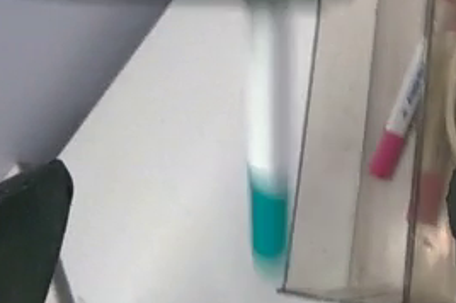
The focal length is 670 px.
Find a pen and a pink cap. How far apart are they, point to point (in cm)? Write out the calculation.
Pen: at (269, 21), depth: about 16.9 cm
Pink cap: at (390, 147), depth: about 41.6 cm
Offset in the image plane: about 8.8 cm
Depth offset = 41.6 - 16.9 = 24.7 cm
Total distance = sqrt(offset in the image plane^2 + depth offset^2) = sqrt(8.8^2 + 24.7^2) = 26.2 cm
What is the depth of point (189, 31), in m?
0.595
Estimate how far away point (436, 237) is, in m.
0.386
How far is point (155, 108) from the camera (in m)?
0.598
